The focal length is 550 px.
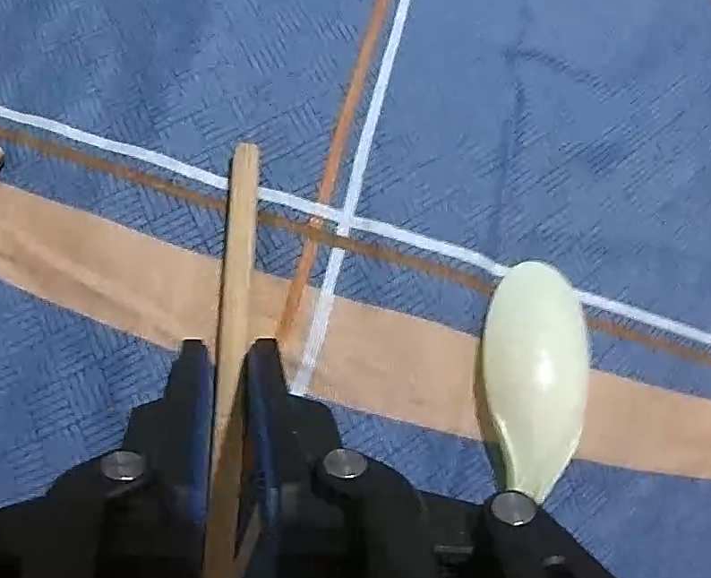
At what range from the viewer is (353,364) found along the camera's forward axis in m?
0.134

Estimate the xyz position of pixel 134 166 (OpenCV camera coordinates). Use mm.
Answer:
(-57, -32, 132)

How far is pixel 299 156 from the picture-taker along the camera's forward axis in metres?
0.143

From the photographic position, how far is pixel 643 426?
150mm

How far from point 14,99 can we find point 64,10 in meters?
0.035

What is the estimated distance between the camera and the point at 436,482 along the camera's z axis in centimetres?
13.3

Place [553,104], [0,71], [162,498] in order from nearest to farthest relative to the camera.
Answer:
[162,498], [0,71], [553,104]

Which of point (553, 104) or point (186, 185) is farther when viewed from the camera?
point (553, 104)

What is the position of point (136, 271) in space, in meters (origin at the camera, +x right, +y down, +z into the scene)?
(-0.053, -0.004, 0.127)

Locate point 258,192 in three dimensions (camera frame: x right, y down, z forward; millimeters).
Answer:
(-25, -25, 138)

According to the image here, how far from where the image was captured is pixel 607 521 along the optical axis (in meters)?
0.141

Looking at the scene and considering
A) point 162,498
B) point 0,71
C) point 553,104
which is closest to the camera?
point 162,498

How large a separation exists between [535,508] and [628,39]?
0.614 ft

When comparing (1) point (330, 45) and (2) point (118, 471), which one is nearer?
(2) point (118, 471)

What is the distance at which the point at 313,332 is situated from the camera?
13.4cm

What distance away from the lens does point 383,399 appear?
134 mm

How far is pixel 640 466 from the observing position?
0.482 feet

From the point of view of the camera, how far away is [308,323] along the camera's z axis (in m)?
0.134

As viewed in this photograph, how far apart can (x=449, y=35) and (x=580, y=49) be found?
5.5 centimetres

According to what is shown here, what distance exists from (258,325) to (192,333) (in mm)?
16

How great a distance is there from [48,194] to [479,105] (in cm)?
12.8

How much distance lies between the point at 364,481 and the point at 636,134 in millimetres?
157

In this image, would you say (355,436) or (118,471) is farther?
(355,436)
